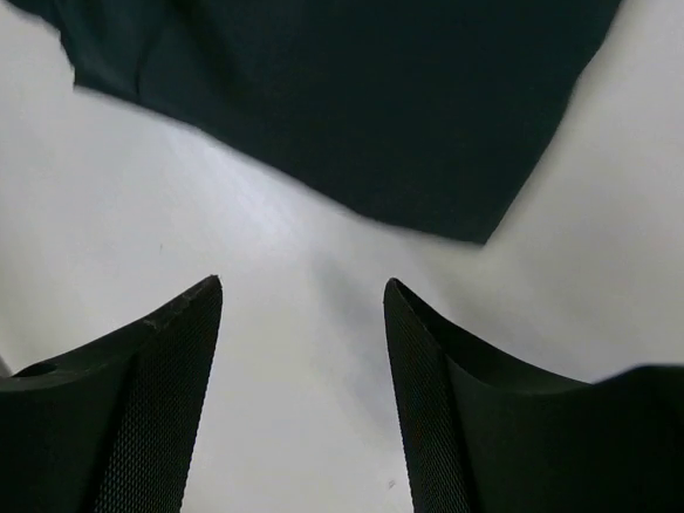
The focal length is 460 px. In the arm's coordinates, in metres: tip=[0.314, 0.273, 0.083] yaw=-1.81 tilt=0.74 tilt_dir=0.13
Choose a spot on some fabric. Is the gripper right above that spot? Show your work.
Fabric: pixel (404, 82)
Spot straight below the gripper: (352, 244)
Error right in the picture ~ 0.024 m
Error up in the picture ~ 0.072 m
Picture right, in the arm's axes = (cos(yaw), sin(yaw)) = (cos(-1.81), sin(-1.81)) = (-0.237, -0.972)
Picture up, in the arm's axes = (-sin(yaw), cos(yaw)) = (0.972, -0.237)
Move = error right * picture right + error up * picture up = 0.024 * (-0.237, -0.972) + 0.072 * (0.972, -0.237) = (0.064, -0.040) m
Target = tip + move = (0.314, 0.273) + (0.064, -0.040) = (0.378, 0.233) m
Length of the move = sqrt(0.064**2 + (-0.040)**2) = 0.075 m
Lined up (within 0.02 m)? 0.075 >= 0.02, so no
